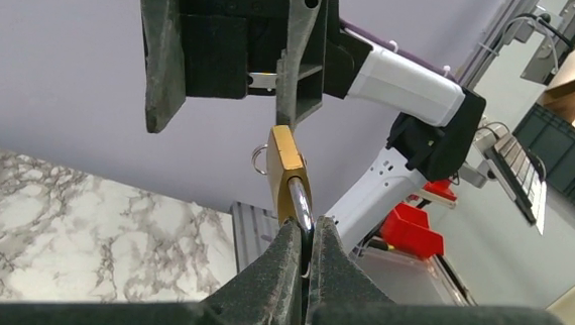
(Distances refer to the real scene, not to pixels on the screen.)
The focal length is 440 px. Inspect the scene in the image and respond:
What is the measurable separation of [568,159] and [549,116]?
1.090 feet

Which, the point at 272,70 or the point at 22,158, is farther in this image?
the point at 22,158

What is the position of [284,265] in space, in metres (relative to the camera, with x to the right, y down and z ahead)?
(0.000, 0.023, 0.099)

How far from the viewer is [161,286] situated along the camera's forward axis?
25.72 inches

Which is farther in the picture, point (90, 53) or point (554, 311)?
point (554, 311)

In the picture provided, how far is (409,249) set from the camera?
109.0 centimetres

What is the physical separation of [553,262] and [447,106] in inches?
89.86

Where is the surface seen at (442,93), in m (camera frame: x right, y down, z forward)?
(0.176, -0.078, 0.483)

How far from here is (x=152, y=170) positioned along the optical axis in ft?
2.794

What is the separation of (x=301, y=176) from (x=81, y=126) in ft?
2.408

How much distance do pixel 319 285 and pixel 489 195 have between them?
306.4 cm

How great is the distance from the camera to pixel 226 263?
76.1 centimetres

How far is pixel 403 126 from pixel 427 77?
103 mm

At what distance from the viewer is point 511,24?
757mm

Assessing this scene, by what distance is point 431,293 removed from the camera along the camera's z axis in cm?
98.2

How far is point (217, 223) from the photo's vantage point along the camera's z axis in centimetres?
84.8

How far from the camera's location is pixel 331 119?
86.7 cm

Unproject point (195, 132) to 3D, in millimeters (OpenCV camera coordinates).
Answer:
(-168, -55, 833)

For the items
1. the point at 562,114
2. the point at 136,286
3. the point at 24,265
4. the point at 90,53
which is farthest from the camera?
the point at 562,114

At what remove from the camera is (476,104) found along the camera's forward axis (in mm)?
507

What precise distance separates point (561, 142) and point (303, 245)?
2.772 meters

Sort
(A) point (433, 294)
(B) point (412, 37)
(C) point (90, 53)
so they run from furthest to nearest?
(A) point (433, 294)
(B) point (412, 37)
(C) point (90, 53)
